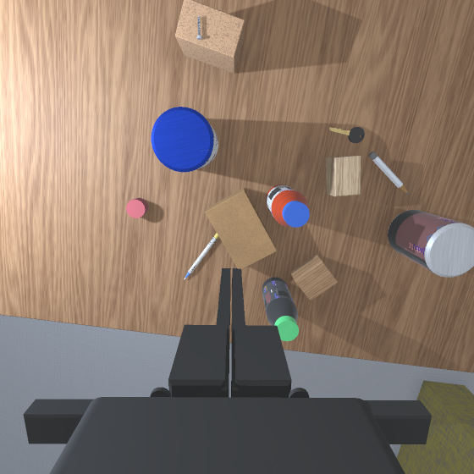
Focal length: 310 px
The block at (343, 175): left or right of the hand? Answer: Easy: right.
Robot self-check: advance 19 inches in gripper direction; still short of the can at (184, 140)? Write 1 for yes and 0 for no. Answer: 0
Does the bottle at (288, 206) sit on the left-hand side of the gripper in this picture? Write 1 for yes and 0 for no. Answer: 0
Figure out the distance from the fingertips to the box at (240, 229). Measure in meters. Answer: Roughly 0.288 meters.
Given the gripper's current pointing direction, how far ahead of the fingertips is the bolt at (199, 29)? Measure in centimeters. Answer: 24.8 centimeters more.
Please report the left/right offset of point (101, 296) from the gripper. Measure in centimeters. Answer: Approximately 22.4 centimeters to the left.
